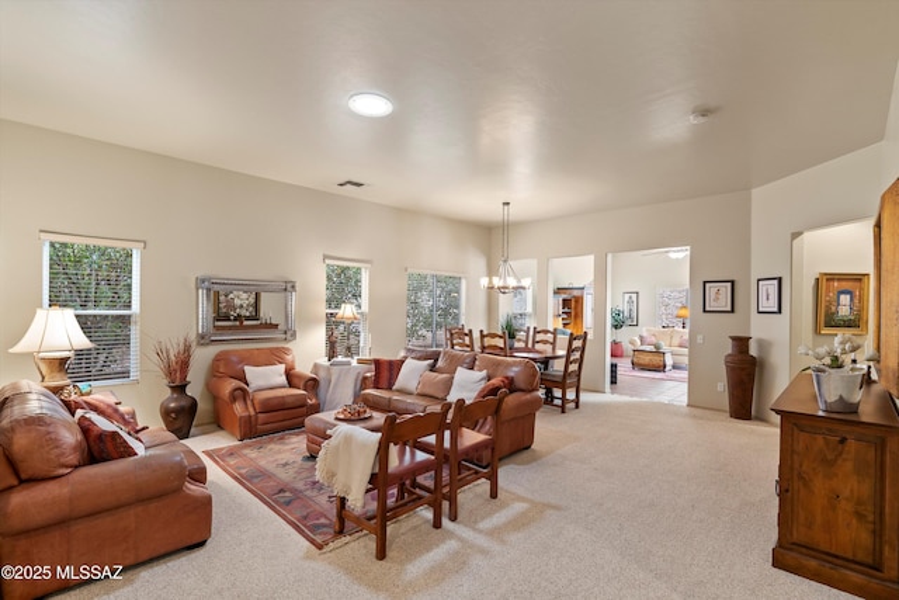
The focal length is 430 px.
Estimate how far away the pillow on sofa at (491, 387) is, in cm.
409.8
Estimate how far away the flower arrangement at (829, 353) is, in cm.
243.9
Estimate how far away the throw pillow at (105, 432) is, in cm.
239.5
